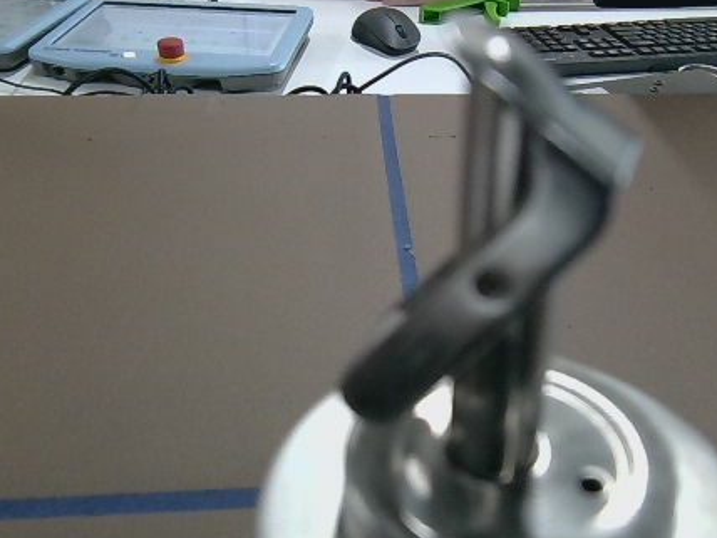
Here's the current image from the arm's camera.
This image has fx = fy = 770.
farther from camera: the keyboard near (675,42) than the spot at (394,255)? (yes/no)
Yes.
